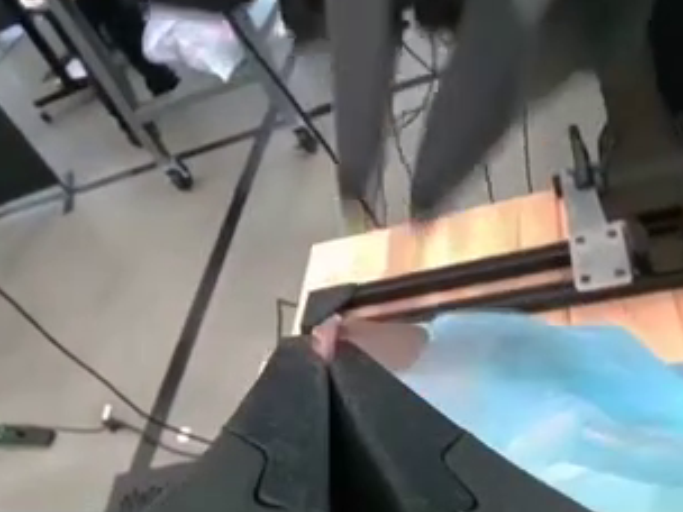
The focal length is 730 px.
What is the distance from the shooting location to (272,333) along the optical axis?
7.141 feet

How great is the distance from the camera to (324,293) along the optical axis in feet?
2.87

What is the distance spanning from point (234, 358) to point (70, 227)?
62.04 inches

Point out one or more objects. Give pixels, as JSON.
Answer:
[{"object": "blue film", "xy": [663, 430]}]

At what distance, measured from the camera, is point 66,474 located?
6.808ft

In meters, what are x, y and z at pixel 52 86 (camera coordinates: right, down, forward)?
(-1.772, -1.040, 4.286)

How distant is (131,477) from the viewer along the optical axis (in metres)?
1.10

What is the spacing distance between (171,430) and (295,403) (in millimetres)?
2071

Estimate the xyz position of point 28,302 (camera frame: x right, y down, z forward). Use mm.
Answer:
(-1340, 197, 2981)

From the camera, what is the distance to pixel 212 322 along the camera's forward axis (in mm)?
2338

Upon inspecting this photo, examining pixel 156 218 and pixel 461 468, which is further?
pixel 156 218

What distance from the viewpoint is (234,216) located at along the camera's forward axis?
277.5 centimetres

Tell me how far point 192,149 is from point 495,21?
335.8 cm

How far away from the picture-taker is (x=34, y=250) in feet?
10.86

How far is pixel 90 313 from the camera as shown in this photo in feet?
8.84

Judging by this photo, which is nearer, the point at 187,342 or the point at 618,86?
the point at 618,86

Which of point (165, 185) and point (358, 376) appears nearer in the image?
point (358, 376)

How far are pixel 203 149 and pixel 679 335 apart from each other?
2881mm
